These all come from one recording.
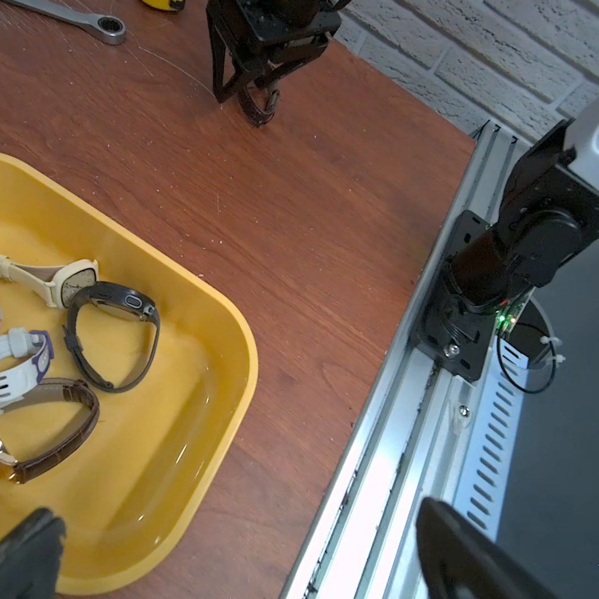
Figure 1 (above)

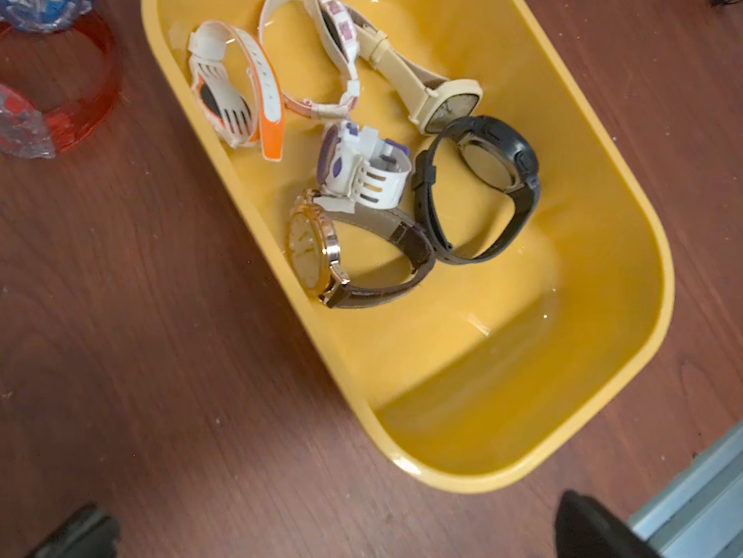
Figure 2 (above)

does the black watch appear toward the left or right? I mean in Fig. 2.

right

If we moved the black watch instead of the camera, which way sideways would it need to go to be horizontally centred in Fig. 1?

right

